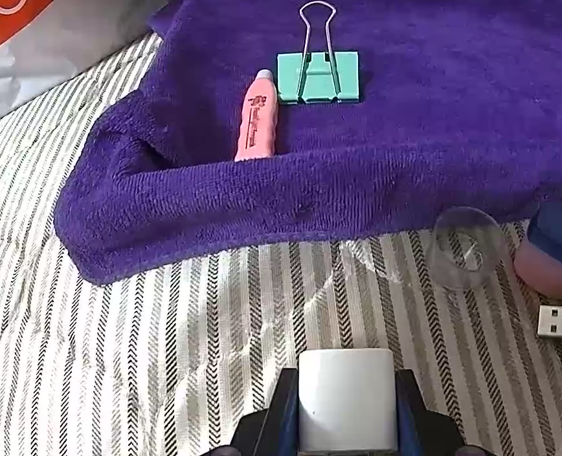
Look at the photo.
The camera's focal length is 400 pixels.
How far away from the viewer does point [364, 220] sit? 143 mm
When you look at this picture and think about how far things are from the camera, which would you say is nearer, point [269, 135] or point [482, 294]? Point [482, 294]
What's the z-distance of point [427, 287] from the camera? 137 mm
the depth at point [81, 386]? 131 mm
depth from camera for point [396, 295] 137 mm
